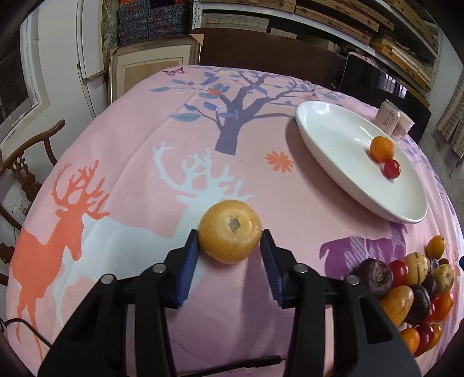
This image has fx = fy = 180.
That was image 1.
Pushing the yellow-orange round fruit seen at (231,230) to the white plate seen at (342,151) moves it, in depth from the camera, farther
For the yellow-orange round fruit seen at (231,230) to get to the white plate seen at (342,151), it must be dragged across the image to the right.
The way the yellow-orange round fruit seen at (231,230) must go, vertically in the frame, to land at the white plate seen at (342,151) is up.
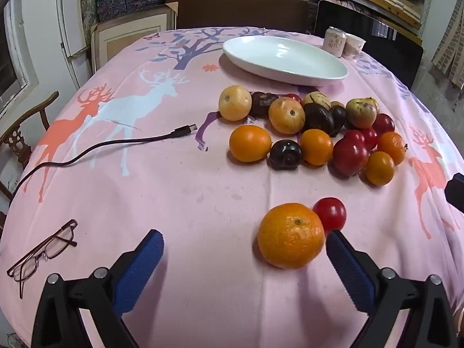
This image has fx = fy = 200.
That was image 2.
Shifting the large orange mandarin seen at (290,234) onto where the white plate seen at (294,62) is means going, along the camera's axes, 0.08 m to the right, 0.28 m up and 0.25 m forward.
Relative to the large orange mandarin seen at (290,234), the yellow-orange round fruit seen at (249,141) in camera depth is farther.
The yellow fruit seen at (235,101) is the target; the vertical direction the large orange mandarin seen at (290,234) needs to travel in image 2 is up.
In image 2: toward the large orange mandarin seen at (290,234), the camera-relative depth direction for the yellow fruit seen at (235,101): closer
